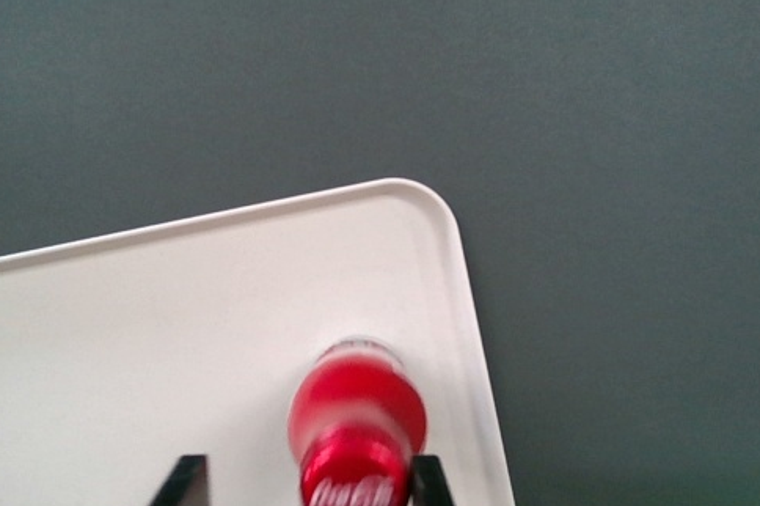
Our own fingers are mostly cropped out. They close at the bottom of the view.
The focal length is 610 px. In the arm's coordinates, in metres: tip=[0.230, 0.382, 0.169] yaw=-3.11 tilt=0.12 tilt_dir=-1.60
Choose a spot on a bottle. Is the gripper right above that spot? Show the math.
Bottle: pixel (358, 448)
Where the gripper would land: (300, 483)
Error right in the image ≈ 0.015 m
Error up in the image ≈ 0.013 m
Image right, in the arm's axes = (cos(yaw), sin(yaw)) = (cos(-3.11), sin(-3.11)) = (-1.000, -0.032)
Image up, in the arm's axes = (-sin(yaw), cos(yaw)) = (0.032, -1.000)
Move = error right * image right + error up * image up = 0.015 * (-1.000, -0.032) + 0.013 * (0.032, -1.000) = (-0.015, -0.013) m
Target = tip + move = (0.230, 0.382) + (-0.015, -0.013) = (0.215, 0.369) m
Length of the move = sqrt((-0.015)^2 + (-0.013)^2) = 0.01985 m
Lined up (within 0.02 m)? 0.01985 < 0.02, so yes
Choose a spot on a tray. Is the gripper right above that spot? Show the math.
Tray: pixel (66, 371)
Where the gripper would land: (300, 483)
Error right in the image ≈ -0.138 m
Error up in the image ≈ 0.003 m
Image right, in the arm's axes = (cos(yaw), sin(yaw)) = (cos(-3.11), sin(-3.11)) = (-1.000, -0.032)
Image up, in the arm's axes = (-sin(yaw), cos(yaw)) = (0.032, -1.000)
Move = error right * image right + error up * image up = -0.138 * (-1.000, -0.032) + 0.003 * (0.032, -1.000) = (0.138, 0.001) m
Target = tip + move = (0.230, 0.382) + (0.138, 0.001) = (0.368, 0.383) m
Length of the move = sqrt(0.138^2 + 0.001^2) = 0.138 m
Lined up (within 0.02 m)? 0.138 >= 0.02, so no
